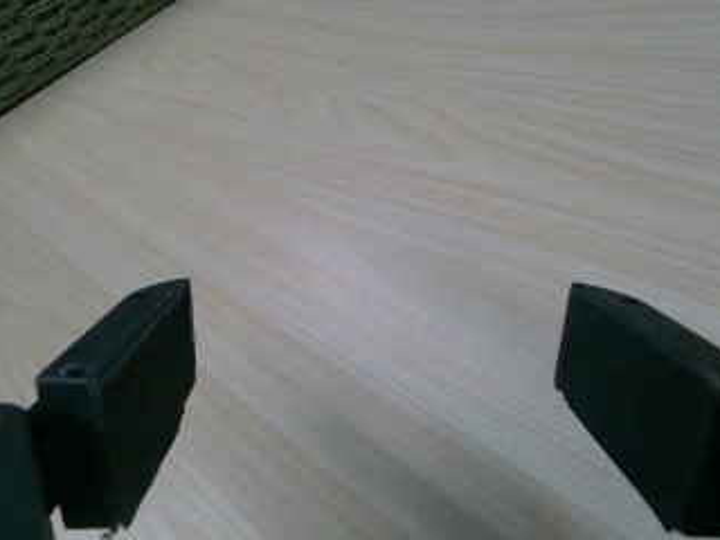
pixel <653, 428> z distance from camera: 77 mm.
pixel <131, 514> observed depth: 68 mm.
pixel <174, 367> depth: 85 mm.
depth diff pixel <714, 52> - pixel <703, 239>: 54 mm.
true distance pixel <714, 52> to pixel <653, 428>: 209 mm.
